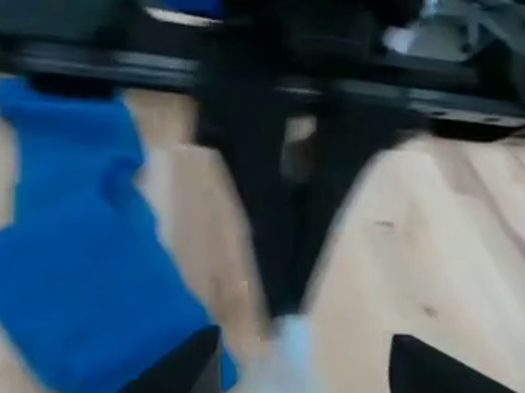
Relative to my fingers, the cloth @ (x=74, y=277) is on my left.
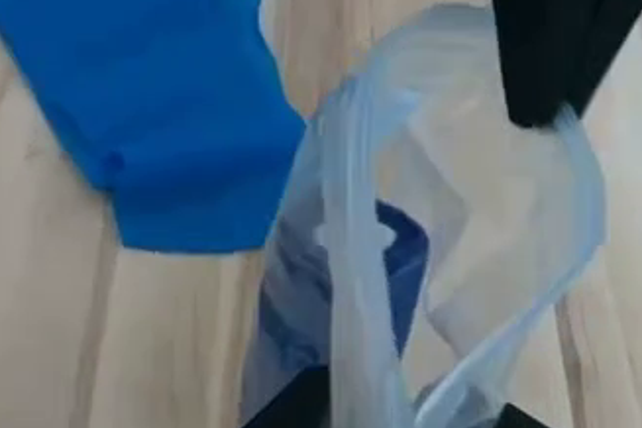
Relative to my fingers, the cloth @ (x=124, y=18) is on my left.
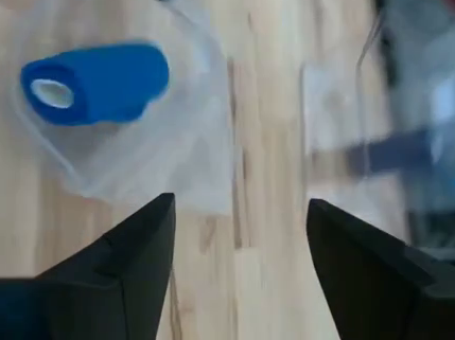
Relative to my fingers, the roll is on my left.
